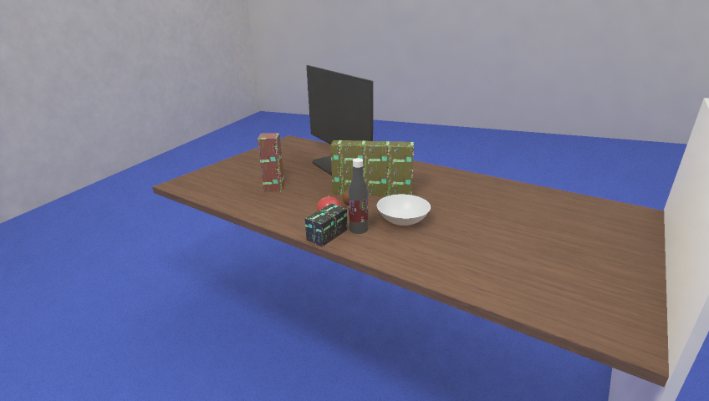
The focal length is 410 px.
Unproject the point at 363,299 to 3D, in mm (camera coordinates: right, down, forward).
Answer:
(42, 470, 1934)

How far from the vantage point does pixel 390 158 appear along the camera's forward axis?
1.433 metres

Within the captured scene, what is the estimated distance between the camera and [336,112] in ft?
5.509

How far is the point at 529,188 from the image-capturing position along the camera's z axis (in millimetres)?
1542

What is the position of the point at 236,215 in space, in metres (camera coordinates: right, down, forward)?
(-0.402, 0.050, 1.383)

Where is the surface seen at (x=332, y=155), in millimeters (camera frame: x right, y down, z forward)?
(-79, -160, 1456)

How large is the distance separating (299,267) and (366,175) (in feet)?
2.949

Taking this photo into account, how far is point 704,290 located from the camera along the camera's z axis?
701 mm

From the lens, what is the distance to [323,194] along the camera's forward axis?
152.3 cm

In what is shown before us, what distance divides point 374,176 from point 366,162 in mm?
62

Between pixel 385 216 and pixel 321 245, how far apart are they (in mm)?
224

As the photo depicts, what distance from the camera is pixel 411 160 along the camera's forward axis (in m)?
1.428

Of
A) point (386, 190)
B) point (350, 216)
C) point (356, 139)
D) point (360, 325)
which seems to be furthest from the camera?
point (360, 325)

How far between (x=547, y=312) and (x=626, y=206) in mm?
714

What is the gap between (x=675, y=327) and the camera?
0.815 m

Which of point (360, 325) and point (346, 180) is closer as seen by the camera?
point (346, 180)

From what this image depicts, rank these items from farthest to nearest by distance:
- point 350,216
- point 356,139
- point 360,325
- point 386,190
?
point 360,325 > point 356,139 > point 386,190 > point 350,216

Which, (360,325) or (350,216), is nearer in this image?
(350,216)

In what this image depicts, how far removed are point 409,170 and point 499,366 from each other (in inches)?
33.00

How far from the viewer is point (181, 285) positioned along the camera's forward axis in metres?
2.053

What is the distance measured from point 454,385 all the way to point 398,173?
2.641ft

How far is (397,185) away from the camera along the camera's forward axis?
1.475 m

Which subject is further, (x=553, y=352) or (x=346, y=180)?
(x=553, y=352)
